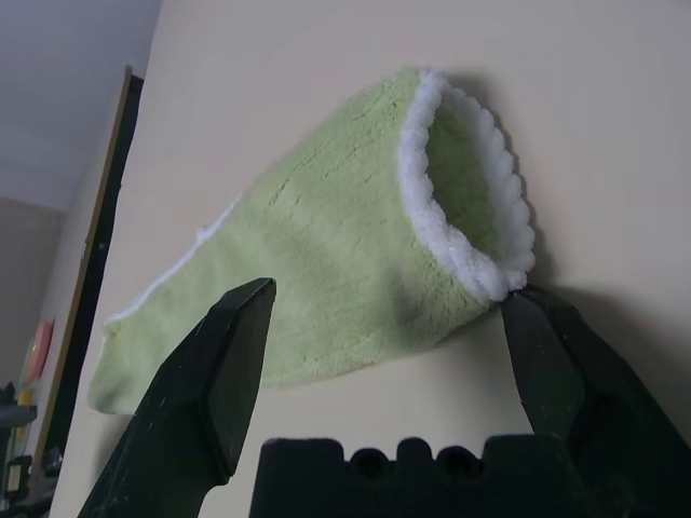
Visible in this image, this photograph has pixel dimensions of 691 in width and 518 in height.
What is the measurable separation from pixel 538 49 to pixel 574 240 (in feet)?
0.216

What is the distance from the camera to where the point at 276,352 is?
0.667 ft

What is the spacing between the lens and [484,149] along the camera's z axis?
0.460 feet

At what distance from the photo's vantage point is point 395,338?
148 mm

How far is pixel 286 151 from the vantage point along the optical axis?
0.850ft

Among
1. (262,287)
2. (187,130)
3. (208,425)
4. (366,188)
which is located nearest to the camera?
(208,425)

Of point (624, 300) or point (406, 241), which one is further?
point (406, 241)

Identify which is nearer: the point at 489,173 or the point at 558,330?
the point at 558,330

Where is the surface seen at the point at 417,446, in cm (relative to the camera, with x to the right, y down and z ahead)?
(1.2, 2.8, 6.3)

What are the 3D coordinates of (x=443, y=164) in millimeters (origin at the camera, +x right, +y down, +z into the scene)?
(37, -33, 148)

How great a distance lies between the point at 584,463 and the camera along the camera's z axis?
0.080 m

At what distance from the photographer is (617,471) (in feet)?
0.239

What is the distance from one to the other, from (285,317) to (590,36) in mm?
158

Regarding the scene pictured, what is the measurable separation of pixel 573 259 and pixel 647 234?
17 millimetres

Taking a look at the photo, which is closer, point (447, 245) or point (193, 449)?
point (193, 449)

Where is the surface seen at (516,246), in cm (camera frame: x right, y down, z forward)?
(5.2, -0.4, 12.3)

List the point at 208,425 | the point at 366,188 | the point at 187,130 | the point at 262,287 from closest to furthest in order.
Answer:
the point at 208,425, the point at 262,287, the point at 366,188, the point at 187,130

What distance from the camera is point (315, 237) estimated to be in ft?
0.639

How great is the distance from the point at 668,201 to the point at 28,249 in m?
2.933

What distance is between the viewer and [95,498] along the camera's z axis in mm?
61

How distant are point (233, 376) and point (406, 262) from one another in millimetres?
76

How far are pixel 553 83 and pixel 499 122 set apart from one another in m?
0.020

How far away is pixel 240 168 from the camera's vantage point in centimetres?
31.5
